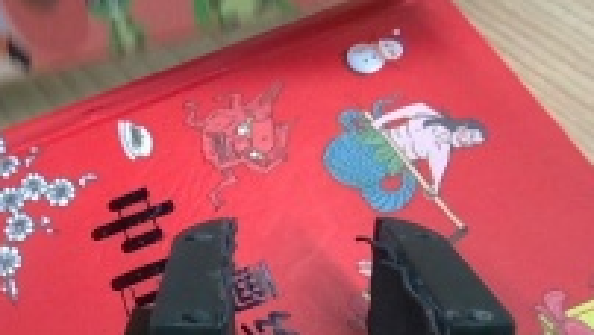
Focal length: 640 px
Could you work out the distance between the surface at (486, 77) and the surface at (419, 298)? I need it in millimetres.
They're about 86 millimetres apart.
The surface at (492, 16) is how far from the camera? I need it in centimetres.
Somewhere near 17.7 centimetres.
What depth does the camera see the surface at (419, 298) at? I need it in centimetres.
Roughly 7.6 centimetres from the viewpoint.
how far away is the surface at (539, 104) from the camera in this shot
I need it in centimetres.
The surface at (539, 104) sits about 14.4 centimetres away.
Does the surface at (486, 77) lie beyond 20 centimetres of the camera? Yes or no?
No
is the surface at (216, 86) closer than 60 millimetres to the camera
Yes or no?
No
